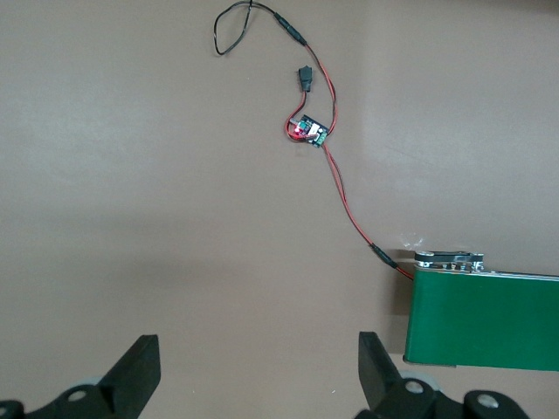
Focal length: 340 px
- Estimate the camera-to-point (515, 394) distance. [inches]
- approximately 24.2 inches
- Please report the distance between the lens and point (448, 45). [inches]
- approximately 21.5 inches
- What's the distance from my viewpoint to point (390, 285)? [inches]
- approximately 23.2 inches
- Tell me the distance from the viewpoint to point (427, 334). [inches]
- approximately 20.8 inches
